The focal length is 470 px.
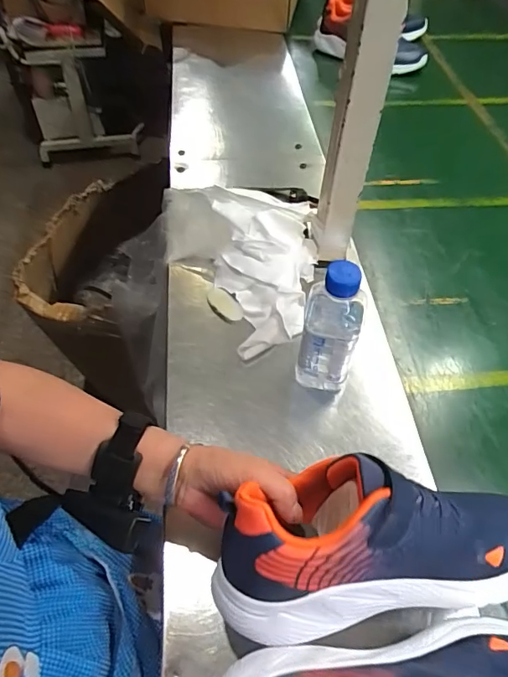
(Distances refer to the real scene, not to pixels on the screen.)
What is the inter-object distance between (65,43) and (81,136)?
34.0 cm

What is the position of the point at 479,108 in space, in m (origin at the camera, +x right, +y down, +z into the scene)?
(0.456, -0.467, 0.956)

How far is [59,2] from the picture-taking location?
1.509 metres

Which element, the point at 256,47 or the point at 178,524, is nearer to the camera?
the point at 178,524

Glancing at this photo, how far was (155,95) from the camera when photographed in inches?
76.31

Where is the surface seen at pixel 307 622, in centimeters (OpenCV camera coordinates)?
(3.6, 19.3, 32.0)

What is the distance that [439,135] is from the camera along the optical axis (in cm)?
90.7

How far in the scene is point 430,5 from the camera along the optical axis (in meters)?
1.345

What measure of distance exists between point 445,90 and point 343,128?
0.741 m

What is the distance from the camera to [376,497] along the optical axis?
316 mm

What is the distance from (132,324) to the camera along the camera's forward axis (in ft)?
2.636

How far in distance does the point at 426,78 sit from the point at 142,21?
1.272 meters

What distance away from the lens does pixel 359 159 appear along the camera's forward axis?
0.524 metres

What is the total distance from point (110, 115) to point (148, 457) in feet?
6.509

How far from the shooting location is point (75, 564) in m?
0.404

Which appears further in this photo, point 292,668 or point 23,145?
point 23,145

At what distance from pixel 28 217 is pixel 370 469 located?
172.8 cm

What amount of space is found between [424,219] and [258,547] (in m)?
0.622

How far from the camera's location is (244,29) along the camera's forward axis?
1.100 m

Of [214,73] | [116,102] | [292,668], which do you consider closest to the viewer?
[292,668]

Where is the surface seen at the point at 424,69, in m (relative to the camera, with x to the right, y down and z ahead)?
(0.381, -0.600, 1.052)

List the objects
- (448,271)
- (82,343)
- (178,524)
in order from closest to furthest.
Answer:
1. (178,524)
2. (448,271)
3. (82,343)

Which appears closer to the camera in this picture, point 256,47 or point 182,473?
point 182,473
